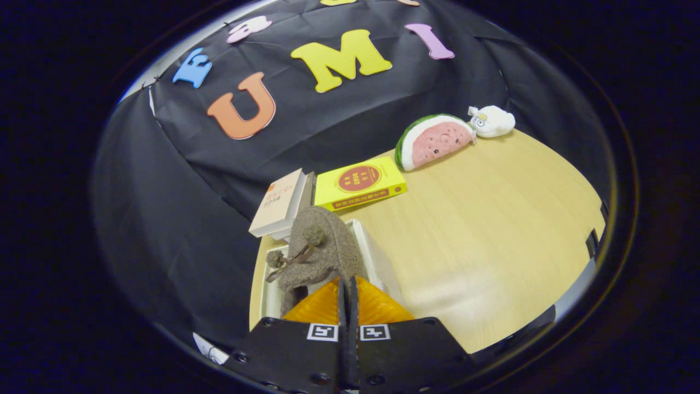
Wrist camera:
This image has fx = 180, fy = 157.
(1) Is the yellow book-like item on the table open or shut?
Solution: It is shut and lying flat on the table.
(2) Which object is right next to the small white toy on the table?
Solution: The watermelon slice
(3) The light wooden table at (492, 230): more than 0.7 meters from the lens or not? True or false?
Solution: false
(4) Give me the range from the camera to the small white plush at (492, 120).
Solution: Approximately 0.424 meters.
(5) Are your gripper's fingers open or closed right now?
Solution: My gripper's fingers look closed, with their tips close together.
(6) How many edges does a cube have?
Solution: Twelve edges
